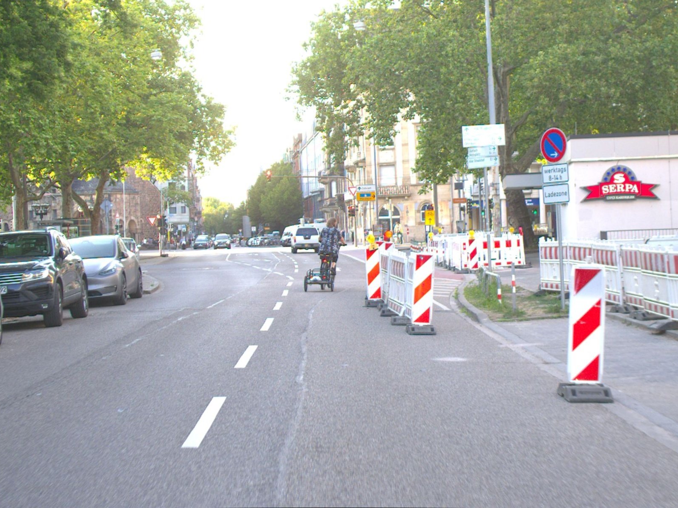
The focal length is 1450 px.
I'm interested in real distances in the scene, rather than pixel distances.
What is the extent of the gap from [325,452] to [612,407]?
3.50 meters

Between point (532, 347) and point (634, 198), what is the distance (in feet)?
109

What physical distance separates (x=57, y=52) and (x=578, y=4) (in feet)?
124

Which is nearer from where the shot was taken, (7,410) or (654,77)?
(7,410)

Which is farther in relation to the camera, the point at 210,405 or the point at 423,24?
the point at 423,24

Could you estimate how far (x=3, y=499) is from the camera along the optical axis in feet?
26.7

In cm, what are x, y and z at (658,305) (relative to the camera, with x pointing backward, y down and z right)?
(-2158, 77, 475)

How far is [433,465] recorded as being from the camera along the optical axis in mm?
9348

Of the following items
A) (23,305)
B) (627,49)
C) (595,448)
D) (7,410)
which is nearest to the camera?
(595,448)

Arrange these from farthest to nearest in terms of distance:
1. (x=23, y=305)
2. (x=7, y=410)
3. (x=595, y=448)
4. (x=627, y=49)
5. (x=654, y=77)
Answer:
(x=654, y=77) → (x=627, y=49) → (x=23, y=305) → (x=7, y=410) → (x=595, y=448)

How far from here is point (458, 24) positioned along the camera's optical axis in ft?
199

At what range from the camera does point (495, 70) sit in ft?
219

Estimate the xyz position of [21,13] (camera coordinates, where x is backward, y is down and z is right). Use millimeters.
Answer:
(-32784, -5417, -7174)

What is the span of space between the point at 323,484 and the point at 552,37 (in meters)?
51.2

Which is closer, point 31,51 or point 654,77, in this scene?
point 31,51

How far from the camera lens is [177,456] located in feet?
31.6

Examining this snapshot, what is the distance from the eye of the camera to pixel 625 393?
43.7 ft

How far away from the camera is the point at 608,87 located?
56.7 meters

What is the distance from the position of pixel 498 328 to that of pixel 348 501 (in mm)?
14591

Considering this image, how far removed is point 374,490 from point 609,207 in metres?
43.9

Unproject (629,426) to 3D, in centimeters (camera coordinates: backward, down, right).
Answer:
(-1126, 133, 225)

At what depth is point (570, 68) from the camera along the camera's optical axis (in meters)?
56.2

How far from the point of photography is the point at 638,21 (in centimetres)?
5887
